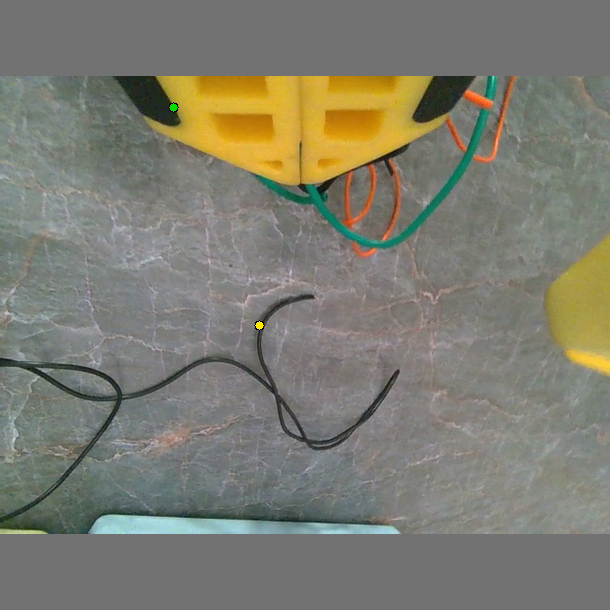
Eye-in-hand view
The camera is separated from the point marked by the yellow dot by 17.0 cm.
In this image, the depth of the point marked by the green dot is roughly 5.9 cm.
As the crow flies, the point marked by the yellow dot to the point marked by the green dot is 11.8 cm.
